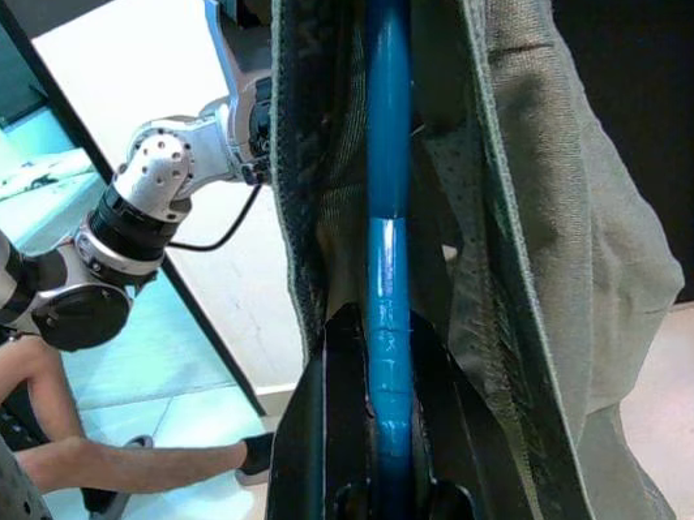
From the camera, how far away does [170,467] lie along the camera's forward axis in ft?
3.434

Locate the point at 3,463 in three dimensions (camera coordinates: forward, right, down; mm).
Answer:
(262, -173, 103)

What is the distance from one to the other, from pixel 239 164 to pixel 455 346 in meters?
0.260

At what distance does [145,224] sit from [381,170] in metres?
0.337

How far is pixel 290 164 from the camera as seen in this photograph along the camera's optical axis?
0.311ft

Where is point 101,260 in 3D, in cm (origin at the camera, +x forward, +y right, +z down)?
(38.9, -18.5, 0.0)

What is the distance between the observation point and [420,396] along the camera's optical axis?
0.075 m

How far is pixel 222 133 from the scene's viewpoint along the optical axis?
13.36 inches

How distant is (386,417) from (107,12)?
3.067 ft

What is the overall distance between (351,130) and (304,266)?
0.099 feet

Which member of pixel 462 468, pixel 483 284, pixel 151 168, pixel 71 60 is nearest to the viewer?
pixel 462 468

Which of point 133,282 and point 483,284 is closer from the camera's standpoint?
point 483,284

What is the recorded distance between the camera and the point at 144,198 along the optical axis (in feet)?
1.212

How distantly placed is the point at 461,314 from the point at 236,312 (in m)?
1.071

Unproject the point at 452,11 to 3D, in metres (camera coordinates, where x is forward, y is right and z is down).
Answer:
(0.078, 0.016, -0.037)

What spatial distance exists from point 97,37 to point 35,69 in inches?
4.91

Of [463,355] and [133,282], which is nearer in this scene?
[463,355]

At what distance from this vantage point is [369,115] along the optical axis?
0.085 metres

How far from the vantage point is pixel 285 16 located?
0.080m

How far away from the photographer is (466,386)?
0.258ft

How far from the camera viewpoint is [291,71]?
0.087m

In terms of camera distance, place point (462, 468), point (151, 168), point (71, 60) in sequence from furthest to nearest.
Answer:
point (71, 60), point (151, 168), point (462, 468)

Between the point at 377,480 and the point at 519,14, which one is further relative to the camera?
the point at 519,14
